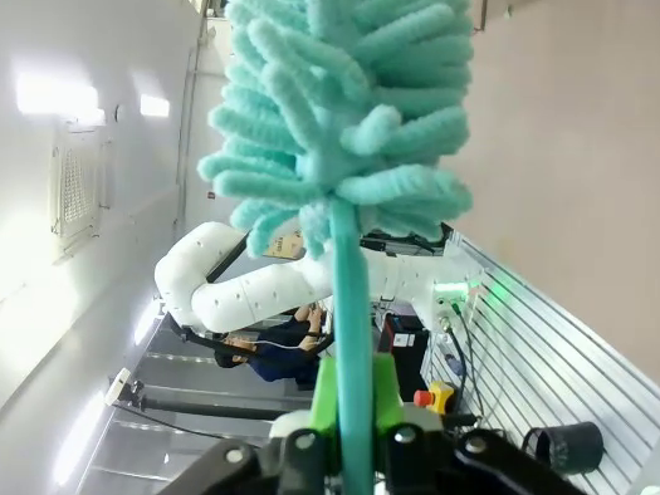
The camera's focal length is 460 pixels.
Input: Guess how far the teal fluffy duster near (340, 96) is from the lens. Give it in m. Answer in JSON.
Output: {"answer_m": 0.111}
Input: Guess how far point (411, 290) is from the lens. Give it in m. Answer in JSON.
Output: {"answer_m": 1.003}
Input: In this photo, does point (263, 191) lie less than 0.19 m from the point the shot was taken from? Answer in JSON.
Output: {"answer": true}
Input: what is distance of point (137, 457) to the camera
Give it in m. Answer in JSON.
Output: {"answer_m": 2.872}
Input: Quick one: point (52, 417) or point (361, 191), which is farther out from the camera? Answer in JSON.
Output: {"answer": "point (52, 417)"}
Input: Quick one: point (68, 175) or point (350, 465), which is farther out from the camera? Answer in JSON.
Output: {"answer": "point (68, 175)"}
